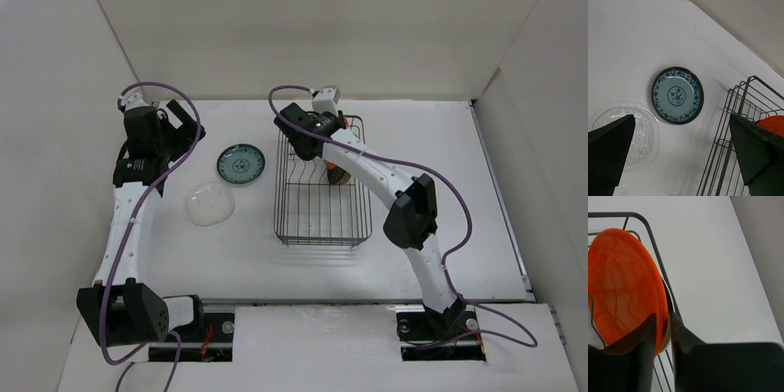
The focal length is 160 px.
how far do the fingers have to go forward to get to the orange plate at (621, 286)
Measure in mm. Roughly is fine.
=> 45
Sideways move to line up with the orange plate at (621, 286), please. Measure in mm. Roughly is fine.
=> 49 to the left
